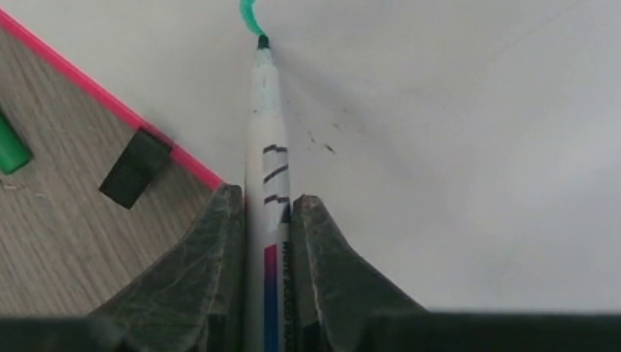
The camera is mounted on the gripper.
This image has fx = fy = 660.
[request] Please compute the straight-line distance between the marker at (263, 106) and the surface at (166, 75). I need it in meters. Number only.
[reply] 0.059
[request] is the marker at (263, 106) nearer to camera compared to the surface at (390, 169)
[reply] yes
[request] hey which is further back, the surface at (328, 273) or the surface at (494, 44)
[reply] surface at (494, 44)
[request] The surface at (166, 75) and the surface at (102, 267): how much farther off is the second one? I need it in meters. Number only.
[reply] 0.042
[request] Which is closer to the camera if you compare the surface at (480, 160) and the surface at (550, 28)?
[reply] surface at (550, 28)
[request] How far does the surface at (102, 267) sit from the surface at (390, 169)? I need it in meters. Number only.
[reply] 0.120
